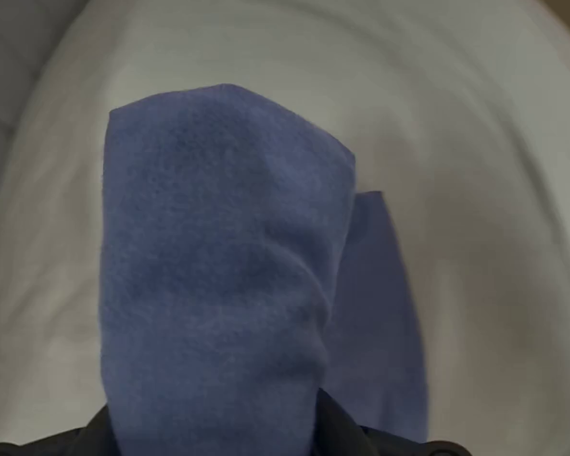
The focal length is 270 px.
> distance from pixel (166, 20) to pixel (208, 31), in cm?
Best guess: 9.6 centimetres.
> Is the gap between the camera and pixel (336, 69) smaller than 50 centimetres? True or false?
true
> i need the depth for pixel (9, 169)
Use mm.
It's about 252 millimetres away.
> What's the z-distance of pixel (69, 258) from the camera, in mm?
Roughly 205 millimetres.
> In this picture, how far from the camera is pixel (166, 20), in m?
0.296 metres.
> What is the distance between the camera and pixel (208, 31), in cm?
Maybe 27.3 centimetres.
